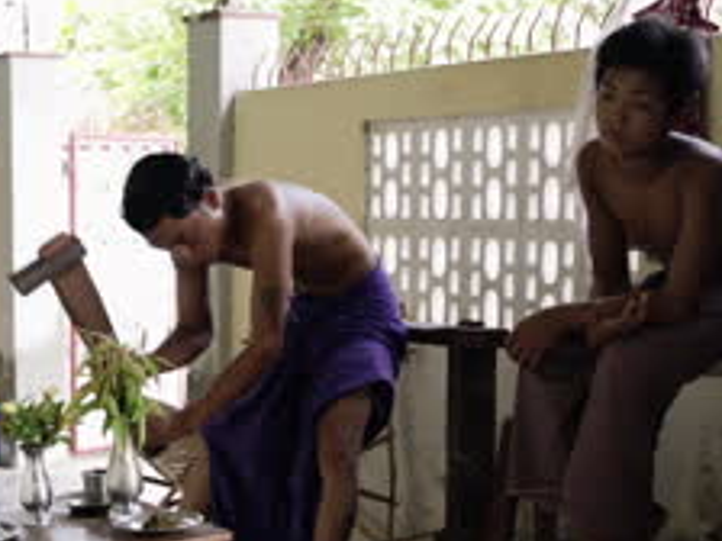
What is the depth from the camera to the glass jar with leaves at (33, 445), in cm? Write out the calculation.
Edges: (13, 400), (43, 523)
Real size across the line of sight ≈ 33.4 cm
Size in the image = √((43 - 13)² + (523 - 400)²) = 127 px
Focal length ≈ 1510 px
Depth = focal length · real size / size in the image = 1510 · 33.4 / 127 = 397.1 cm
